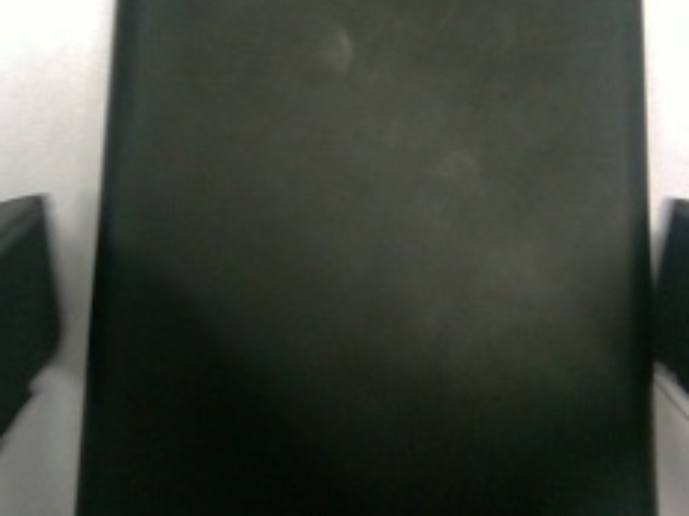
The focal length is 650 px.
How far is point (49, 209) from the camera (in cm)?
9.1
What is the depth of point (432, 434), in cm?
8.4
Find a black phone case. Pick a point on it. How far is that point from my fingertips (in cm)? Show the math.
Where the fingertips would meet: pixel (341, 232), depth ≈ 11.2 cm
Black phone case: pixel (366, 381), depth ≈ 8.4 cm
Ahead = object depth − fingertip depth = 8.4 − 11.2 = -2.8 cm
Right of the fingertips ≈ 0.1 cm
Down from the fingertips ≈ 1.8 cm
Distance = √(ahead² + right² + down²) = √((-2.8)² + 0.1² + 1.8²) = 3.3 cm
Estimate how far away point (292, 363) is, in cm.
8.5
